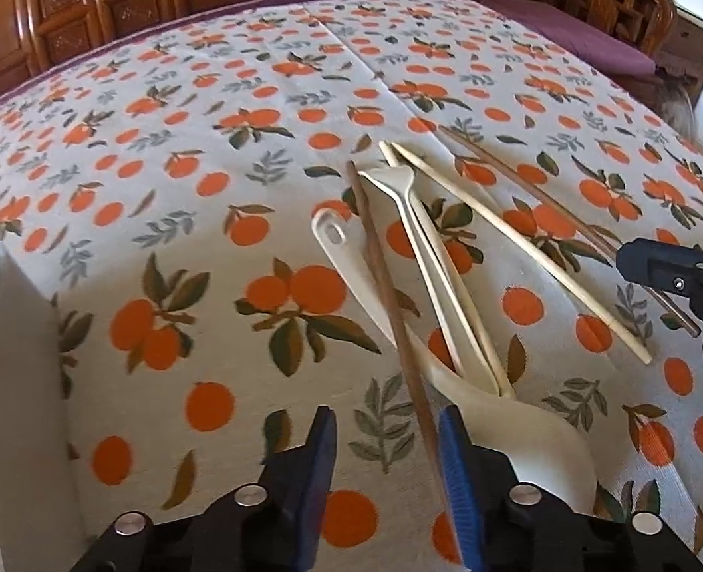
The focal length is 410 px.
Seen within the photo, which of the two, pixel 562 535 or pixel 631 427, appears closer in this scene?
pixel 562 535

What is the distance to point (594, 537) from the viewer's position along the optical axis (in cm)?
5.8

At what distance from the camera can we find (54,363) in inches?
5.99

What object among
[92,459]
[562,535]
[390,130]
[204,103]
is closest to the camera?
[562,535]

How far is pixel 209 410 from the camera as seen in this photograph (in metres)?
0.148

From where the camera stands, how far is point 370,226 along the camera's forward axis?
0.671 ft

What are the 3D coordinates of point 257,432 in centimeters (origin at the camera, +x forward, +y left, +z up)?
(14.3, 3.6, -5.4)

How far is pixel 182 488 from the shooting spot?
129 mm

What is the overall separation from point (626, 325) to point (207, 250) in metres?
0.214

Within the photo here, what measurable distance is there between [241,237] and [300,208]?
0.035 m

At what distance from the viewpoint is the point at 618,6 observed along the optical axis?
33.30 inches

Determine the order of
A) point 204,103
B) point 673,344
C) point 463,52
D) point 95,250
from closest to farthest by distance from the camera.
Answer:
point 673,344 < point 95,250 < point 204,103 < point 463,52

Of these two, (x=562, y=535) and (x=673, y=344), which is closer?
(x=562, y=535)

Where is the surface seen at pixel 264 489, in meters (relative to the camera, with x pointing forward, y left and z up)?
(0.077, 0.019, -0.042)

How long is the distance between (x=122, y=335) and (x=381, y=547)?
0.143 metres

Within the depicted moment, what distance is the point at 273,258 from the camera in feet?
0.636

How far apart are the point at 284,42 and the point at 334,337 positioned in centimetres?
36.2

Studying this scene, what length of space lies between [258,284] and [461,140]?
167 mm

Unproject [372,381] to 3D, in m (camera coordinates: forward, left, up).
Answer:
(0.155, -0.008, -0.037)

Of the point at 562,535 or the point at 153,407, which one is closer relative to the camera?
the point at 562,535

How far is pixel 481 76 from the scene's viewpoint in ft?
1.089

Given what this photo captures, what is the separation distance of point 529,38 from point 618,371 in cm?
48.2

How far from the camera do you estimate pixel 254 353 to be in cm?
16.3
